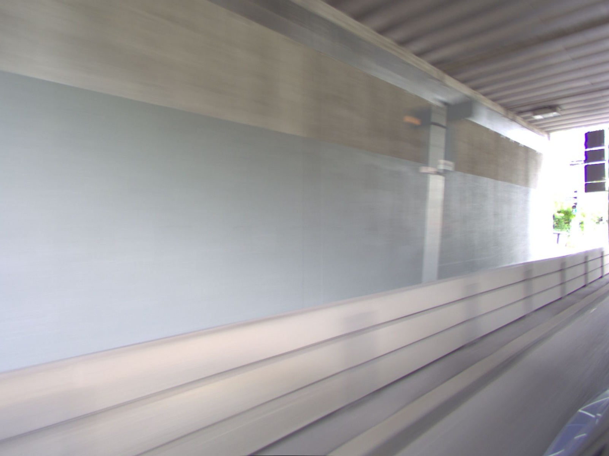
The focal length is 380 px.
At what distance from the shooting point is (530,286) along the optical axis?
5.80m

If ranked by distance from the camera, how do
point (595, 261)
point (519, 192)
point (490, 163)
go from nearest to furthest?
point (595, 261)
point (490, 163)
point (519, 192)

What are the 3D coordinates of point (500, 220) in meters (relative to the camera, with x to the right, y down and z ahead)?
(5.83, -0.21, 11.48)

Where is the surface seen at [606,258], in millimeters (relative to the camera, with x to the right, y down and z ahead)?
(7864, 760, 10223)

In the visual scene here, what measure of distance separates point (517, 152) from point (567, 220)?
65.3 ft

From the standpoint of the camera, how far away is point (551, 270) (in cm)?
662

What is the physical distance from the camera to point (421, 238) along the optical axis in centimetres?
813

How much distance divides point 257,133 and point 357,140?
222 centimetres

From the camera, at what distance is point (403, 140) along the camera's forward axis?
7.71 metres

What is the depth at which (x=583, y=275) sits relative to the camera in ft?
27.3

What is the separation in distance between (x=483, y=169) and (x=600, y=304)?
4.44 meters

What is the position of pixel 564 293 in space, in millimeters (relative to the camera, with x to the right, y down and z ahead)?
(4780, 1163, 7178)

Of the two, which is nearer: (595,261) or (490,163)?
(595,261)

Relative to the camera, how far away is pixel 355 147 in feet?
21.7

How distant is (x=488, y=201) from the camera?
35.7ft

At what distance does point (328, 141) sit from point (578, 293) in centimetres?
584

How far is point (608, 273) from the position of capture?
34.8ft

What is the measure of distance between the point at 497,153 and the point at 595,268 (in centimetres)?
386

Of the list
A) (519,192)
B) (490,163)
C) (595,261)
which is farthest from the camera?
(519,192)

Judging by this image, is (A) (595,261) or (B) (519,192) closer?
(A) (595,261)

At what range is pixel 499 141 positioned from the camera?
11.4m

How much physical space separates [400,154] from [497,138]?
207 inches
